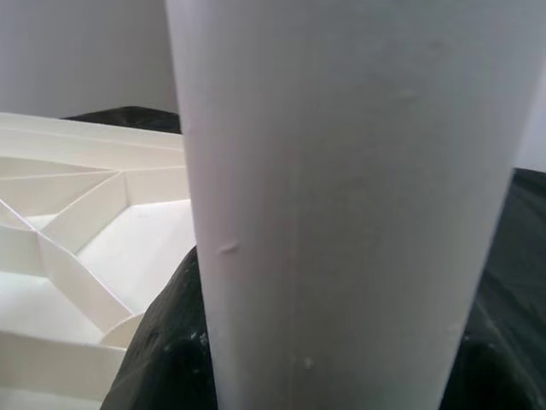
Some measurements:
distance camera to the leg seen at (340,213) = 2.0 inches
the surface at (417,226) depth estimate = 2.1 inches
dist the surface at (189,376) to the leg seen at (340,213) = 1.4 inches
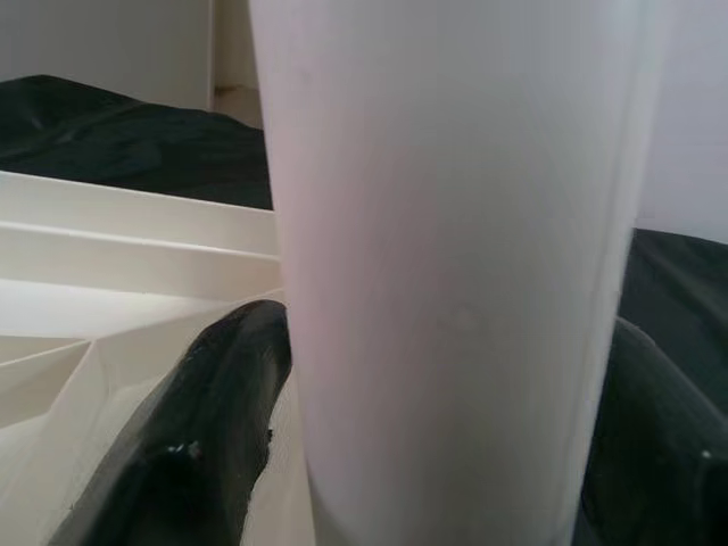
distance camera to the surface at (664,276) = 13.5 inches
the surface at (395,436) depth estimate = 2.4 inches
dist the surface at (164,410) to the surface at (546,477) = 2.0 inches
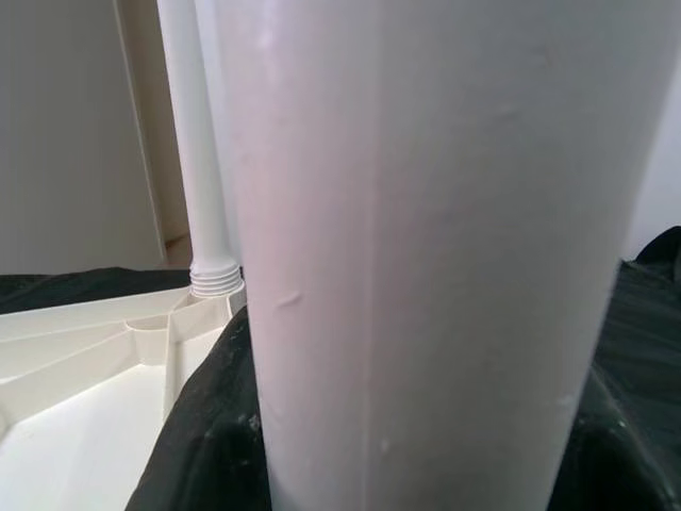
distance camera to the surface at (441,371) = 2.2 inches
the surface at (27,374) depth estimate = 10.8 inches
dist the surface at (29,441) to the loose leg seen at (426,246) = 11.7 inches
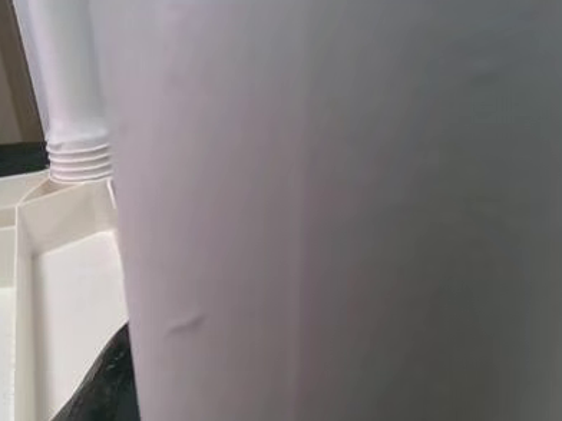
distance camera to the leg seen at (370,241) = 2.0 inches
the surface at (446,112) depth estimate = 1.9 inches
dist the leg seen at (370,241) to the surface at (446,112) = 0.5 inches
